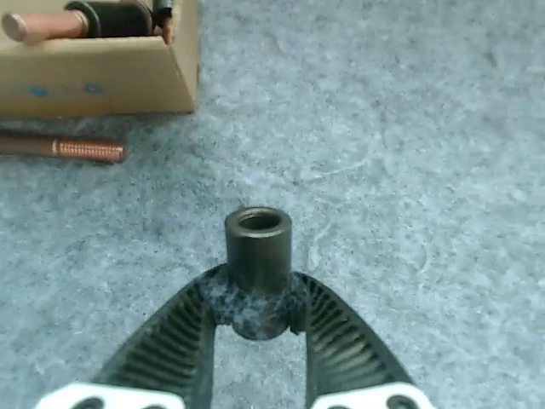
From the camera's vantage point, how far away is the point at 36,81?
15.3 centimetres

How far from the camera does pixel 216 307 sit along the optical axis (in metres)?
0.102

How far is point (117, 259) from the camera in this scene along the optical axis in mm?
172

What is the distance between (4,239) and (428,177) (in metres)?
0.197

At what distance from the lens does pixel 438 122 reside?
0.185m

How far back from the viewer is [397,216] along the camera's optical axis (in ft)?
0.576

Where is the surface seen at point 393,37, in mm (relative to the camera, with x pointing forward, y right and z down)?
(196, 57, -85)

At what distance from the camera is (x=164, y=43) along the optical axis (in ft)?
0.454

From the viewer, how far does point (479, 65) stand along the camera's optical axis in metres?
0.192

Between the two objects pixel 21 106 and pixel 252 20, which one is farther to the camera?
pixel 252 20

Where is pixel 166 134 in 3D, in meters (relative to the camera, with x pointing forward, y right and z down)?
(0.185, -0.056, -0.034)

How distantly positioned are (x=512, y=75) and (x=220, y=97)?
14.5 cm

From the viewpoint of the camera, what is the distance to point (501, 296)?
6.63 inches

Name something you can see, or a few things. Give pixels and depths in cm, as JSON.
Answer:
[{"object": "dark sleeve", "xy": [258, 245], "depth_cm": 9.3}, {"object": "loose bolt", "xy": [77, 148], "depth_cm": 17.6}]

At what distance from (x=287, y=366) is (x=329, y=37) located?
0.158 m

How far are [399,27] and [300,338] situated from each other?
6.30 inches
